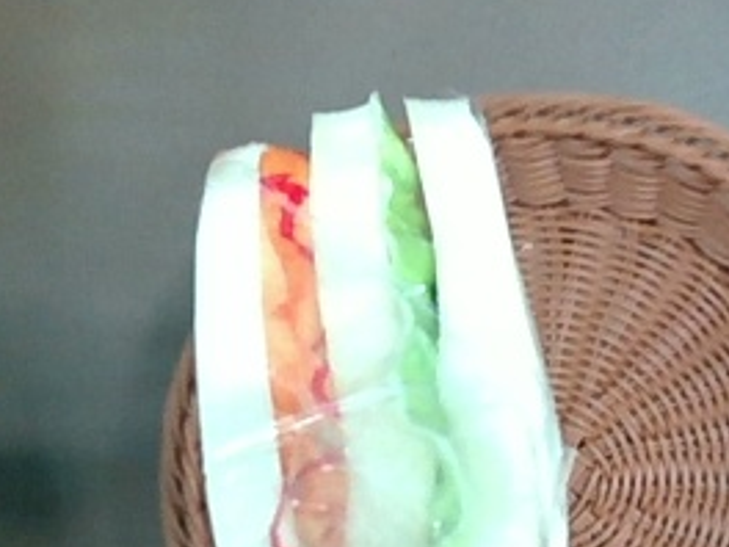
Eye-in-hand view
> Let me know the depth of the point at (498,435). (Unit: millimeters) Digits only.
146
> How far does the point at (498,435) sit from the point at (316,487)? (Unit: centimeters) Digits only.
2.6
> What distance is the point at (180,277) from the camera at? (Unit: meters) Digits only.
0.468
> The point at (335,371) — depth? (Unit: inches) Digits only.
5.9
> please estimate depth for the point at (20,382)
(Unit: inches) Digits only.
18.9
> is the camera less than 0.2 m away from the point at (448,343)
yes
